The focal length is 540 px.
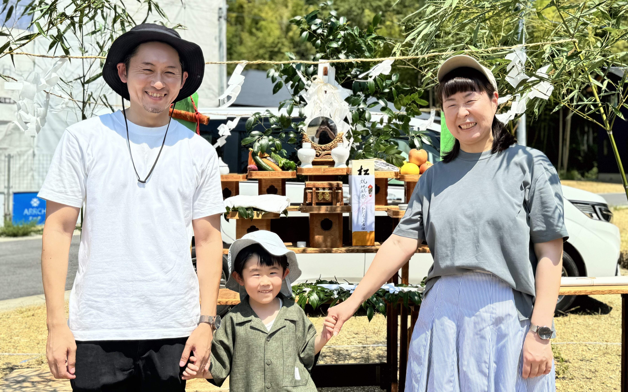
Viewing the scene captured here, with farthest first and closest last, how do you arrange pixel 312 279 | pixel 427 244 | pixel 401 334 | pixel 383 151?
pixel 312 279
pixel 383 151
pixel 401 334
pixel 427 244

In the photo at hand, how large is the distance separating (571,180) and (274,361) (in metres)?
18.6

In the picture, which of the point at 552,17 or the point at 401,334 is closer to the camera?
the point at 401,334

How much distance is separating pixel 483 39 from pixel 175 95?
2.75m

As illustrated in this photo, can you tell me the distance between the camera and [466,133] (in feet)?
5.46

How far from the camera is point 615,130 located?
60.8 ft

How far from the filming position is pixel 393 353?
2.96m

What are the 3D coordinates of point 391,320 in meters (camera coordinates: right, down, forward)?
(0.43, 0.69, 2.98)

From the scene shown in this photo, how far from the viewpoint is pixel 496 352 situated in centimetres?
161

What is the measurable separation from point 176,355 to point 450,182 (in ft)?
3.21

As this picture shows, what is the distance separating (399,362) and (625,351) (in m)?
1.12

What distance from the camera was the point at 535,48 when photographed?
326 centimetres

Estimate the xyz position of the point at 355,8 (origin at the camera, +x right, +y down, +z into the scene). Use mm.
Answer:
(1615, -7285, 20969)

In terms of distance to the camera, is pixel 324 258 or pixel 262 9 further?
pixel 262 9

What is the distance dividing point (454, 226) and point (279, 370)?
0.76 m

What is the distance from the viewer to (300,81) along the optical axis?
338cm

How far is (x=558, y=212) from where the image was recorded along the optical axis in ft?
5.13

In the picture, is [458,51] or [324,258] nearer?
[458,51]

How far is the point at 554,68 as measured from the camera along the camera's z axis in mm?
2633

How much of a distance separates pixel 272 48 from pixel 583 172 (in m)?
13.5

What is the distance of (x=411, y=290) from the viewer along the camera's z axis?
2643 mm

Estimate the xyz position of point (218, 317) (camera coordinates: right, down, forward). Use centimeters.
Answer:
(-31, 39, 173)

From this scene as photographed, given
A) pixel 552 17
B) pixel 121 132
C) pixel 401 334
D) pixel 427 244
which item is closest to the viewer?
pixel 121 132
